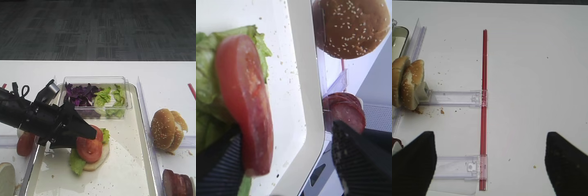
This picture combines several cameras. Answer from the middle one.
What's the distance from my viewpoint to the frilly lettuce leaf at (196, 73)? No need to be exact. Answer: 100 mm
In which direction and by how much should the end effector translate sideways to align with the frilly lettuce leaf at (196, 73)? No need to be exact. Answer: 48 mm to the left
